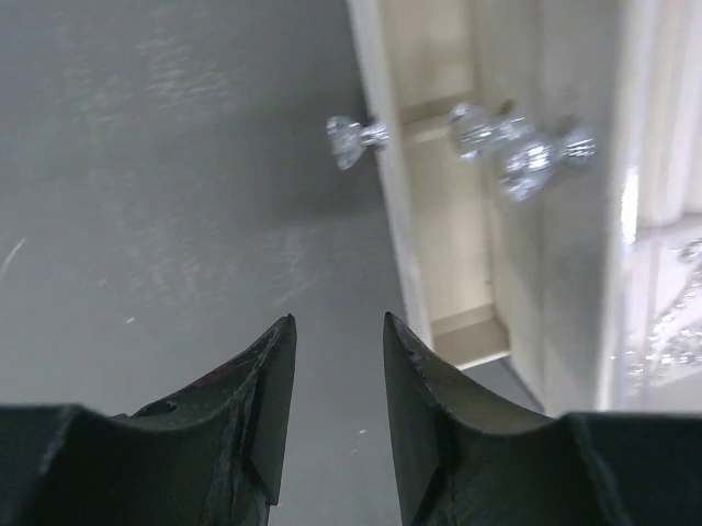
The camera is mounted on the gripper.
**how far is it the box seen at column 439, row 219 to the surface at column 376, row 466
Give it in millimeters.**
about 163 mm

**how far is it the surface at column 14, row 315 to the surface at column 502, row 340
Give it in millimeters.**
about 237 mm

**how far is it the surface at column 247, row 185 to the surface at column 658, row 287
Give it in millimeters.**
about 153 mm

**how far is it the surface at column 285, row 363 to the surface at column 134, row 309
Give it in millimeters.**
about 105 mm

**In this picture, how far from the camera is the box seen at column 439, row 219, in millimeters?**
about 201 mm

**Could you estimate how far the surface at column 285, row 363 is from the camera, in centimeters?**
about 12.0 cm

